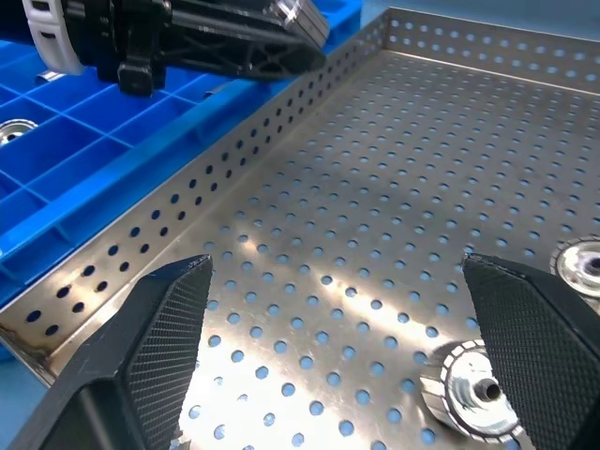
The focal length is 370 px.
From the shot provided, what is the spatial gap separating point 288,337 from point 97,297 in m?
0.12

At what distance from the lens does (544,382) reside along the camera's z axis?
6.9cm

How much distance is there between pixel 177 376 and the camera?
74 millimetres

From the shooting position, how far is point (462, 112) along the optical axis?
1.180ft

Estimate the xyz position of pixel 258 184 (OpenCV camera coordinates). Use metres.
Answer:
(-0.029, -0.033, 0.303)

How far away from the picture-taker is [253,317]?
0.734 ft

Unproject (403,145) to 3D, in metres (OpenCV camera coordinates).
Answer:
(0.097, -0.070, 0.329)

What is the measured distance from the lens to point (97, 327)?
0.738 feet

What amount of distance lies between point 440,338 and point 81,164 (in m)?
0.26

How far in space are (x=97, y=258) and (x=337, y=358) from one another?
0.15 metres

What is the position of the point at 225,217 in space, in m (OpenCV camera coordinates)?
(-0.052, -0.006, 0.281)

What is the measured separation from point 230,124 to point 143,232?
0.349 feet

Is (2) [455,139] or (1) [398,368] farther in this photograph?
(2) [455,139]

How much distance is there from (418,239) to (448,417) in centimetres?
12.5

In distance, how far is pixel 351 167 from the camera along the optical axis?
0.31 metres

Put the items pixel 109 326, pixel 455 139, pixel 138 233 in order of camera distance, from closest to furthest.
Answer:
1. pixel 109 326
2. pixel 138 233
3. pixel 455 139

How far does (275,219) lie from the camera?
0.28 meters

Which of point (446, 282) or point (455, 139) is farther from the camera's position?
point (455, 139)

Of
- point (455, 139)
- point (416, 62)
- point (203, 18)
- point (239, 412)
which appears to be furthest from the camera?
point (416, 62)

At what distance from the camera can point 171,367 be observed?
7.1 cm

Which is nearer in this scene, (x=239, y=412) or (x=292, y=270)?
(x=239, y=412)

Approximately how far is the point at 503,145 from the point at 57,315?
1.175ft

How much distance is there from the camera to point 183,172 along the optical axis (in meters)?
0.25
